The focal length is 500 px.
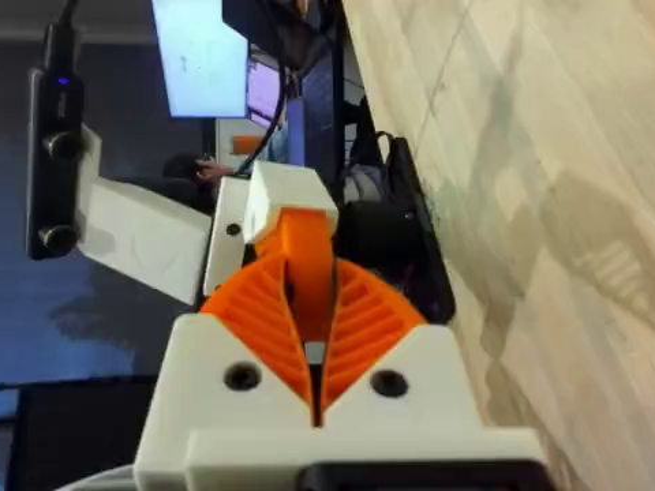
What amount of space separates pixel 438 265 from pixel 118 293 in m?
1.883

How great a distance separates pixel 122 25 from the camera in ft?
7.631

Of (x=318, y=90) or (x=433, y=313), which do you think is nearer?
(x=433, y=313)

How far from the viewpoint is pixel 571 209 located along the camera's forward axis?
10.88 inches

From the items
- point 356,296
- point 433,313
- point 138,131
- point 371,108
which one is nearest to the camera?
point 356,296

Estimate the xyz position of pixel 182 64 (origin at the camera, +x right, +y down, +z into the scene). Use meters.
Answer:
(-0.591, -0.736, 1.992)

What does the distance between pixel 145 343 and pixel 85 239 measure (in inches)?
72.51

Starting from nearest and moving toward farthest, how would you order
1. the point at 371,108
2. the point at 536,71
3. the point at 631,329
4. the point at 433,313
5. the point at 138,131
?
the point at 631,329 → the point at 536,71 → the point at 433,313 → the point at 371,108 → the point at 138,131

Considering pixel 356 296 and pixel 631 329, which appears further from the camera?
pixel 631 329

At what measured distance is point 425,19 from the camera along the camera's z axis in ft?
1.494

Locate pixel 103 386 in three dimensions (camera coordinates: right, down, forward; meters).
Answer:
(-0.736, 0.464, 1.610)

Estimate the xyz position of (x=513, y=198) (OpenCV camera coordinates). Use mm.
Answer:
(120, -31, 329)

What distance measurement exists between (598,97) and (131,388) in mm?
1675

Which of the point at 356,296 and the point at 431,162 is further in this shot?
the point at 431,162

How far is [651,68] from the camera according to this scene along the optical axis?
8.73 inches

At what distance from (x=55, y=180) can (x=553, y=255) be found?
0.959 feet

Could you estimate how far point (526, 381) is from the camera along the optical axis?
0.324 metres

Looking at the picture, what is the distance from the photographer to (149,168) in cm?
230.3

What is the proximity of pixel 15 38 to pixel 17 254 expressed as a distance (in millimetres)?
1059

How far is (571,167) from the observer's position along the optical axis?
10.82 inches

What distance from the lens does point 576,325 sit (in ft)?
0.904

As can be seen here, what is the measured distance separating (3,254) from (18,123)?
0.617 m

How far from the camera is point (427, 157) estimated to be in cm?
46.4
